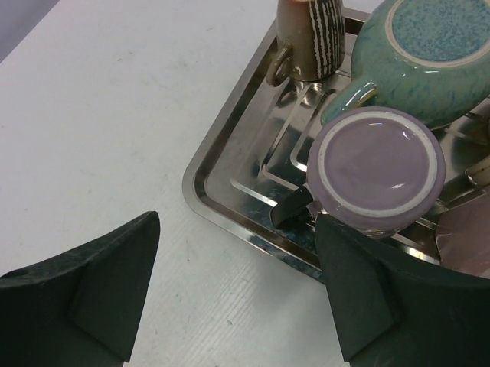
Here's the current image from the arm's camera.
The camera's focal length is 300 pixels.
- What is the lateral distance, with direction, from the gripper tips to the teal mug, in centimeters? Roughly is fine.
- 12 cm to the right
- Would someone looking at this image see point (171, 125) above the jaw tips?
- Yes
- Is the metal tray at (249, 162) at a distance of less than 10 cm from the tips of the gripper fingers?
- No
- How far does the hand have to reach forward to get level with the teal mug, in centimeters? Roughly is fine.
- 11 cm
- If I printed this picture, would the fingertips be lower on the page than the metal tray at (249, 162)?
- Yes
